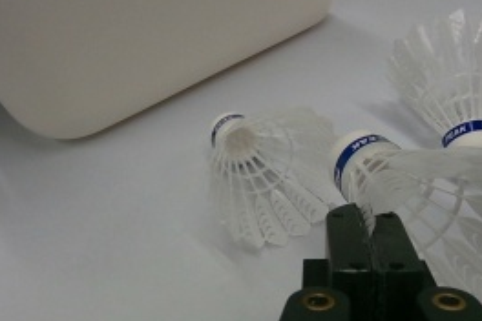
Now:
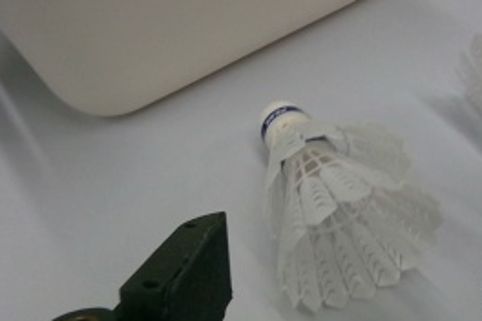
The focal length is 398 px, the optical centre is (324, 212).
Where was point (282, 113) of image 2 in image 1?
[227, 120]
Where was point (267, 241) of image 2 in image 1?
[220, 233]
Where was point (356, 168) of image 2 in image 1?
[291, 146]
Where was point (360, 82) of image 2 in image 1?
[305, 97]
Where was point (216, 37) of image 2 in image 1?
[169, 63]
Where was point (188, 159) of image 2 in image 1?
[146, 171]
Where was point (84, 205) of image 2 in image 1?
[45, 217]
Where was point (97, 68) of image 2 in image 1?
[57, 92]
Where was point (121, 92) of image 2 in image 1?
[81, 115]
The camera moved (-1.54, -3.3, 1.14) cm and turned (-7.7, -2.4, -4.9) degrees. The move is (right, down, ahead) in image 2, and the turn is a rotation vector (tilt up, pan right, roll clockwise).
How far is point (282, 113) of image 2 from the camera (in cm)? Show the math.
Match in image 1: (227, 120)
Lens distortion: small
Corrected for the turn = (227, 120) rotated by (7.7, 2.4, 4.9) degrees = (252, 55)
Disparity in y = 55 - 113 = -58 px
Pixels from centre = 55 - 212 = -157 px
Depth = (focal length * move down - pixels from centre * move ahead) / disparity = (398 * (-3.3) - (-157) * 1.14) / (-58) = (-1313.4 - (-178.98)) / (-58) = -1134.42 / (-58) = 19.6 cm
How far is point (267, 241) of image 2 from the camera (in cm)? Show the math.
Match in image 1: (220, 233)
Lens distortion: small
Corrected for the turn = (220, 233) rotated by (7.7, 2.4, 4.9) degrees = (238, 171)
Disparity in y = 171 - 241 = -70 px
Pixels from centre = 171 - 212 = -41 px
Depth = (focal length * move down - pixels from centre * move ahead) / disparity = (398 * (-3.3) - (-41) * 1.14) / (-70) = (-1313.4 - (-46.74)) / (-70) = -1266.66 / (-70) = 18.1 cm
